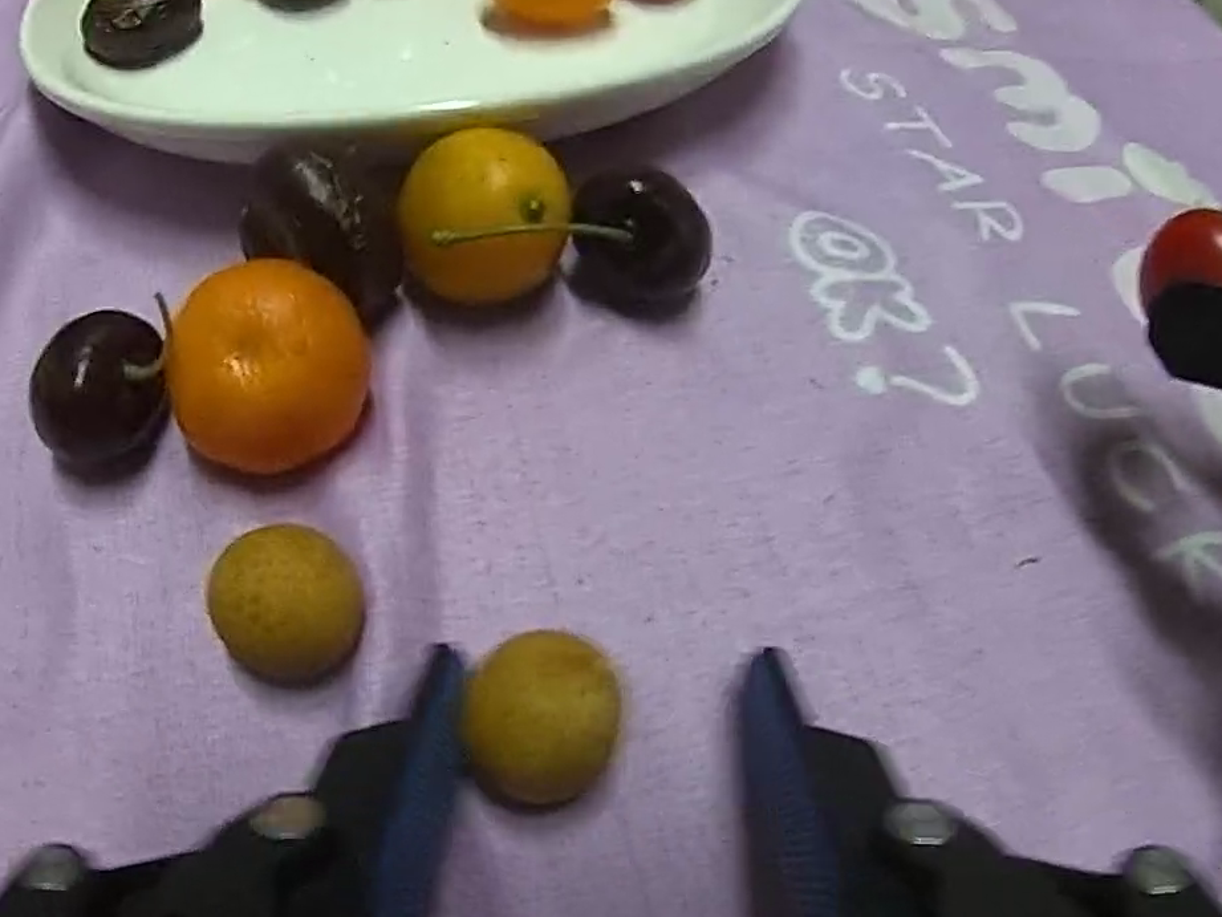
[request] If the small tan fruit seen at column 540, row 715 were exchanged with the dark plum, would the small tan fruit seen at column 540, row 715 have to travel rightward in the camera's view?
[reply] no
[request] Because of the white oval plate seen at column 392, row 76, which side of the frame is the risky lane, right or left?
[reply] left
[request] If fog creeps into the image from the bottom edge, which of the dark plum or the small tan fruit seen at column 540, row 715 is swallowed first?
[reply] the small tan fruit
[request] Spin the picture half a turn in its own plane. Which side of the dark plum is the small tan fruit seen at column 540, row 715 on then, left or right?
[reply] left
